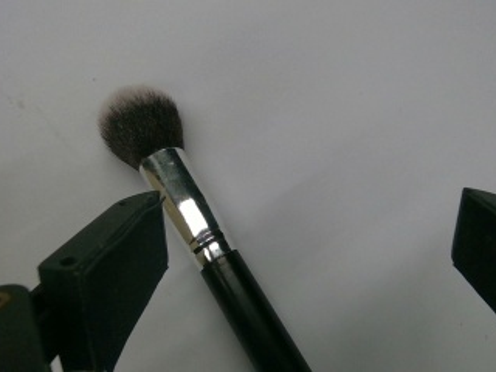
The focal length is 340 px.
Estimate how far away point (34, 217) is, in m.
0.146
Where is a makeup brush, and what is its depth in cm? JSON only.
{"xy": [140, 127], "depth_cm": 13.9}
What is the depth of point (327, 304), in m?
0.136
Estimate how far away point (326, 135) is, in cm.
16.5
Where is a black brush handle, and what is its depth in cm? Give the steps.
Pixel: (273, 352)
Edges: (234, 331), (271, 309)
Span in pixels = sqrt((271 - 234)^2 + (331 - 309)^2) = 43 px
Real span ≈ 1.5 cm
Distance from the camera = focal length * real span / span in pixels = 340 * 1.5 / 43 = 11.9 cm
